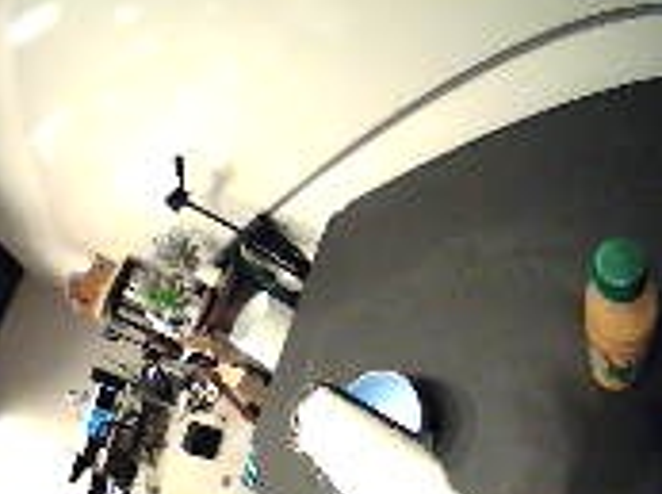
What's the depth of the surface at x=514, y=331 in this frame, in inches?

I'd say 14.9 in.

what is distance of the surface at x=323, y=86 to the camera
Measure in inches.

About 30.1 in.

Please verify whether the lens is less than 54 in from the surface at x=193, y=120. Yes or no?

Yes

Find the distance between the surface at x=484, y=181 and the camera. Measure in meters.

Maybe 0.633 m.

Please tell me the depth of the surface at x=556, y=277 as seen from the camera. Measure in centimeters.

The surface at x=556, y=277 sits about 38.0 cm away.

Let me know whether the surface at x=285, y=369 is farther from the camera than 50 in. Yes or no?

No

